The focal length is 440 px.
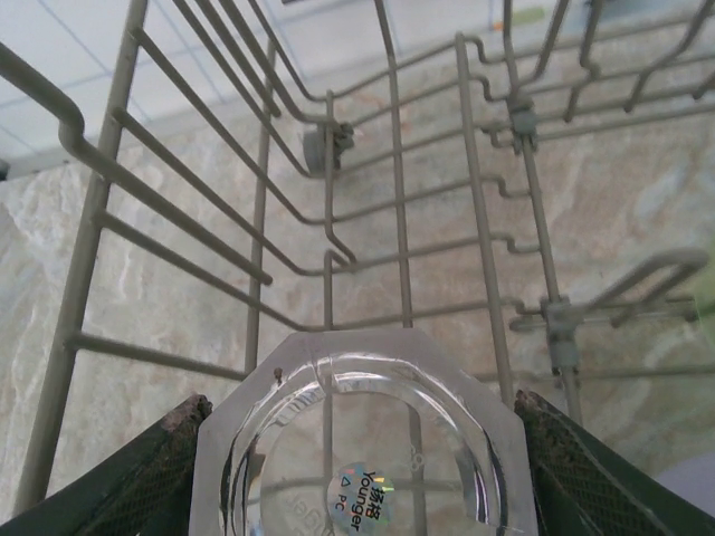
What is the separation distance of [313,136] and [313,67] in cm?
11.9

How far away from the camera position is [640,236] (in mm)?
222

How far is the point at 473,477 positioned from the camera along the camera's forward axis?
82 mm

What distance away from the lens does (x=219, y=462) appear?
0.077 meters

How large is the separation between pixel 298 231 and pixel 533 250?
14.1 centimetres

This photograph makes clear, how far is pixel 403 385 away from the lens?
8.8 centimetres

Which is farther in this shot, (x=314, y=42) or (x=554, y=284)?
(x=314, y=42)

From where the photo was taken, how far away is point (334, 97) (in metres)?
0.310

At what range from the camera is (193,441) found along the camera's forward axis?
0.258 ft

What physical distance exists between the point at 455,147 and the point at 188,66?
22.1 centimetres

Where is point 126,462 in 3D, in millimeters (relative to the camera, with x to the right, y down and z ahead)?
(-34, 29, 65)

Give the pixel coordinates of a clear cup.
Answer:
(358, 481)

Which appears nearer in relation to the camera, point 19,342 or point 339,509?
point 339,509

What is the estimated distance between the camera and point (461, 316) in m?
0.232

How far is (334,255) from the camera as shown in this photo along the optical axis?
268 mm

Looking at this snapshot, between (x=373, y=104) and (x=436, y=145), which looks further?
(x=373, y=104)

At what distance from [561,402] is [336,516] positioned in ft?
0.507

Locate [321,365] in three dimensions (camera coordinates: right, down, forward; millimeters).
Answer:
(-7, 19, 88)
